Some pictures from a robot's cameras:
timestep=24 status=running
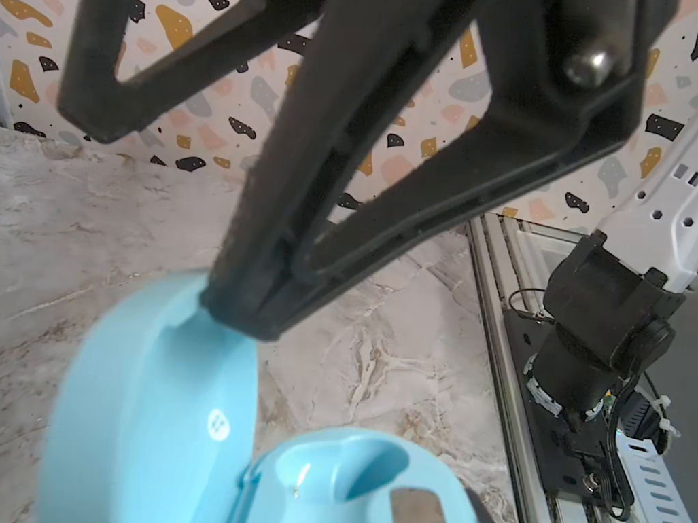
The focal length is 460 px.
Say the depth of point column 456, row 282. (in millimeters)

542 mm.

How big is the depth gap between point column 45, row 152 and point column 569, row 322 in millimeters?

233 mm.

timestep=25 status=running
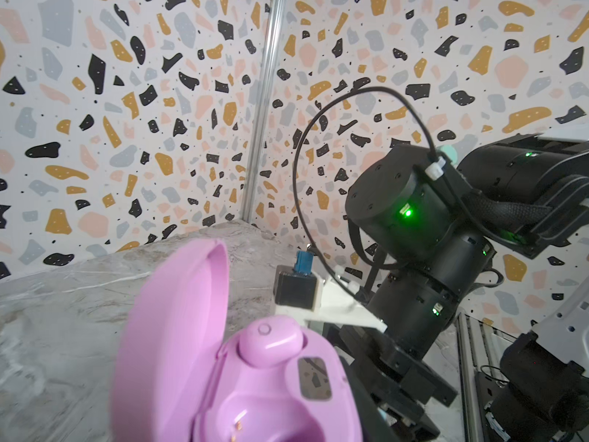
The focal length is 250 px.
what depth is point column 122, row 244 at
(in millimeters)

576 mm.

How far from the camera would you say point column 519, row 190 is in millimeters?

193 mm.

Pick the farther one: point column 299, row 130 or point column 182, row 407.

Point column 299, row 130.

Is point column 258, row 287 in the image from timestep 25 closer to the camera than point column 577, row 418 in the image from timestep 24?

No.

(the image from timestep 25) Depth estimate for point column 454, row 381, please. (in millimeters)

454 mm.

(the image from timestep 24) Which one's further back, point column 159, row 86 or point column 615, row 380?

Point column 615, row 380.

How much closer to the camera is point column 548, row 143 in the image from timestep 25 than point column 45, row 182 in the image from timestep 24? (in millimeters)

322 mm.

